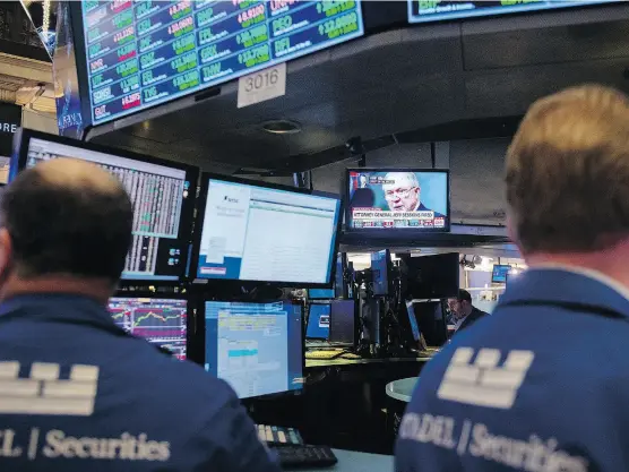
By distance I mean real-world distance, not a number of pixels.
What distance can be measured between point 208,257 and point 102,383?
39.0 inches

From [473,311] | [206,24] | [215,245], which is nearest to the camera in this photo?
[215,245]

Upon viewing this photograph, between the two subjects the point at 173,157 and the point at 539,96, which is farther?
the point at 173,157

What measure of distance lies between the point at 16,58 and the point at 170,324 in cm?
684

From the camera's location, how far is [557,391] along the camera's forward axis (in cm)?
63

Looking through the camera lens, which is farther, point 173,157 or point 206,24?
point 173,157

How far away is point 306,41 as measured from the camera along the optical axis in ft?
6.85

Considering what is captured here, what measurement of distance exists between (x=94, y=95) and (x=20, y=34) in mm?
5139

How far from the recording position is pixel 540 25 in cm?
181

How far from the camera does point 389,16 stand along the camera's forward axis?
75.8 inches

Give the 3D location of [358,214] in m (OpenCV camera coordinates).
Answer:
(0.38, -0.19, 5.19)

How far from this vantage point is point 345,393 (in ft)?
10.7

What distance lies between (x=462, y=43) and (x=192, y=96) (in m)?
1.12

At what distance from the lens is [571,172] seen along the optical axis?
716 mm

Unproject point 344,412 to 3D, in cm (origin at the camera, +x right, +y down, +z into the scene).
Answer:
(16, 96, 328)

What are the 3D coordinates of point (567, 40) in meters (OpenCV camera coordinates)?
(0.81, -0.63, 1.92)

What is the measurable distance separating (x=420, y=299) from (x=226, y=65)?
2.54m

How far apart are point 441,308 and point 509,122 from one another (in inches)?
62.3

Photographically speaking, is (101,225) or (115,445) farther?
(101,225)

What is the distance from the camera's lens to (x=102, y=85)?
2.79 meters

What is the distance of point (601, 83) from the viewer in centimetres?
242

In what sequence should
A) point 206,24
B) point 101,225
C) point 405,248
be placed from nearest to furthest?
point 101,225 < point 206,24 < point 405,248

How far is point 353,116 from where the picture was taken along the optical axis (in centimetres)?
280
